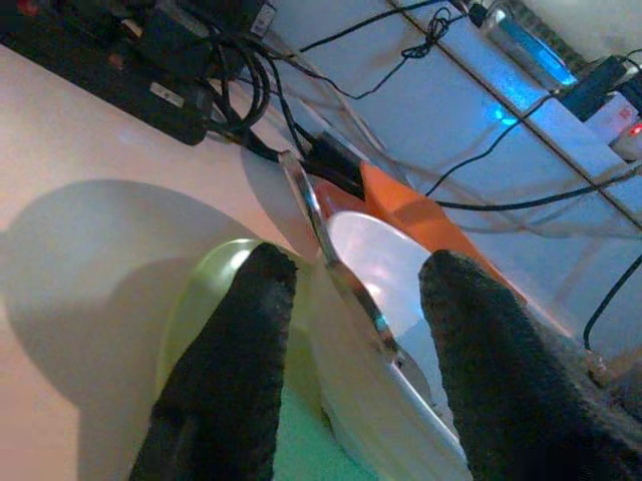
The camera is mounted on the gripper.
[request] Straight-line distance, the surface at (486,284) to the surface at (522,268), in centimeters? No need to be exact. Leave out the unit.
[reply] 54
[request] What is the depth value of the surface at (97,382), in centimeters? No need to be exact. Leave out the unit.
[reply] 15
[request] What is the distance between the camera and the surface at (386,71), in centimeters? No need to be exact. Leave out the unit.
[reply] 50
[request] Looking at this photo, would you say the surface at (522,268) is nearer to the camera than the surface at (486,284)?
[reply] nope
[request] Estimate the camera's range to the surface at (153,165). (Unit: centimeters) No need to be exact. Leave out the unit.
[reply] 26
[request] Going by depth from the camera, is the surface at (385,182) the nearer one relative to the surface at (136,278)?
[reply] nope
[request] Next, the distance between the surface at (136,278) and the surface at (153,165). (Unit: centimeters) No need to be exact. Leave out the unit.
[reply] 10
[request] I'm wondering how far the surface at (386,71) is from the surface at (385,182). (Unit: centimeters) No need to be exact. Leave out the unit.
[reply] 18
